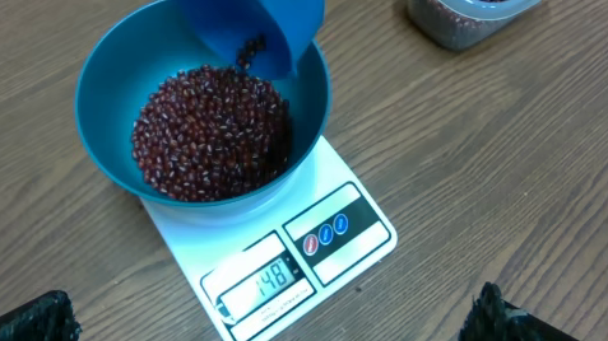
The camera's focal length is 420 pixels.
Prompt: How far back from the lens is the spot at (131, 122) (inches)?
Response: The distance from the camera to the spot at (131, 122) is 12.3 in.

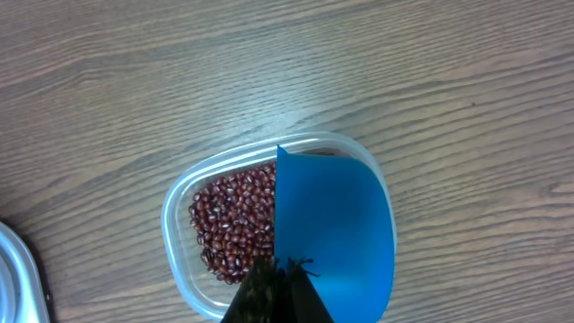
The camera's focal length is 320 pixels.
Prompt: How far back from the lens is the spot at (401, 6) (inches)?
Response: The distance from the camera to the spot at (401, 6) is 11.5 in.

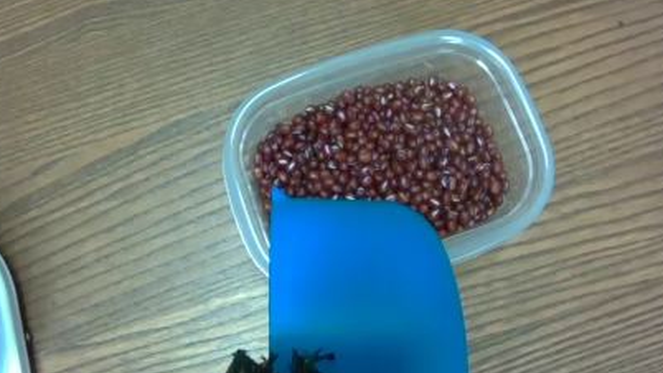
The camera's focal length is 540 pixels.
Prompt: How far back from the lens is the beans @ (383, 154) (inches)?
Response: The distance from the camera to the beans @ (383, 154) is 11.7 in.

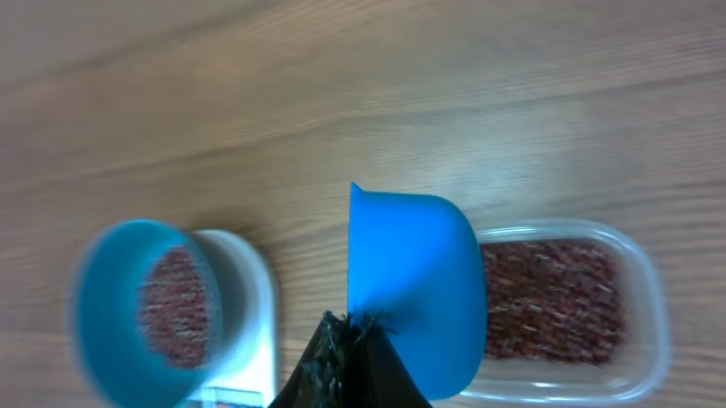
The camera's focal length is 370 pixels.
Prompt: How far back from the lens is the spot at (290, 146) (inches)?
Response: The distance from the camera to the spot at (290, 146) is 15.6 in.

